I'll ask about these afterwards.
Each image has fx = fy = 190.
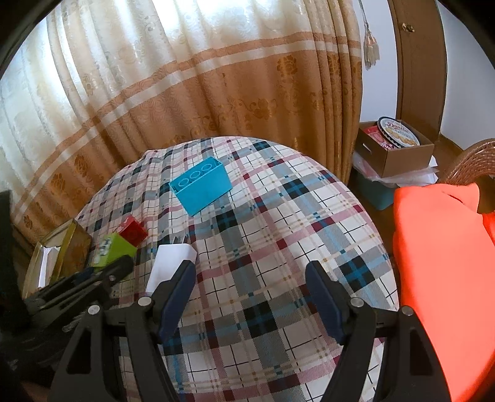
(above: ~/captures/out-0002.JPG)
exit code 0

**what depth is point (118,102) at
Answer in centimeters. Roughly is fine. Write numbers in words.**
thirty-seven centimetres

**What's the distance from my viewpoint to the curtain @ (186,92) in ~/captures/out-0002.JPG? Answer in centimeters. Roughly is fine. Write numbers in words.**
forty centimetres

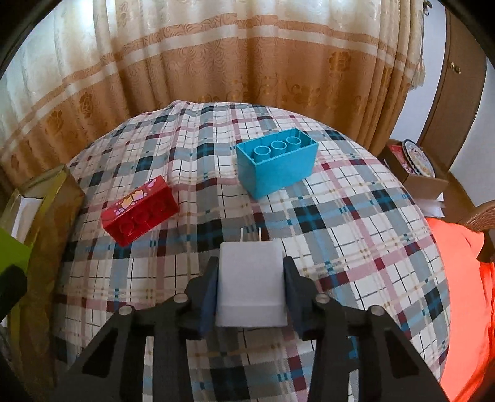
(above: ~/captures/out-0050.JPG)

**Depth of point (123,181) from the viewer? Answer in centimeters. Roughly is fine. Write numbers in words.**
eighteen centimetres

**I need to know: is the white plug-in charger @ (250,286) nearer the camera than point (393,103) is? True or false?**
true

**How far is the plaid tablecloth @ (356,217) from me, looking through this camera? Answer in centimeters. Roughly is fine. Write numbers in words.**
fourteen centimetres

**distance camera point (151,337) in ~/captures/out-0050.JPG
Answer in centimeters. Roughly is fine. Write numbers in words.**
nine centimetres

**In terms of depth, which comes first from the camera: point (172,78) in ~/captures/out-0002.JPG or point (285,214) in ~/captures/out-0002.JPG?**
point (285,214) in ~/captures/out-0002.JPG

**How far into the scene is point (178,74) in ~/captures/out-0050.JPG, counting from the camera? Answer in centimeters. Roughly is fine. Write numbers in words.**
thirty-four centimetres

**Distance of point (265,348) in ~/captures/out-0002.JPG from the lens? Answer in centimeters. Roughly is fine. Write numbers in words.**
eleven centimetres

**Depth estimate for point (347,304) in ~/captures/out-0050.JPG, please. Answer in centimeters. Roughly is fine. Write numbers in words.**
ten centimetres

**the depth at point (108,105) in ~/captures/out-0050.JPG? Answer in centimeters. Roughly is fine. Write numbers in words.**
thirty-eight centimetres

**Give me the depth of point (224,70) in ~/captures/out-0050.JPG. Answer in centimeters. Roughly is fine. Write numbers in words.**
thirty-five centimetres

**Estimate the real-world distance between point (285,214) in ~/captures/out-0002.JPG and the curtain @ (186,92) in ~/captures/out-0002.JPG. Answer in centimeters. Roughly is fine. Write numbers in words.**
forty-three centimetres

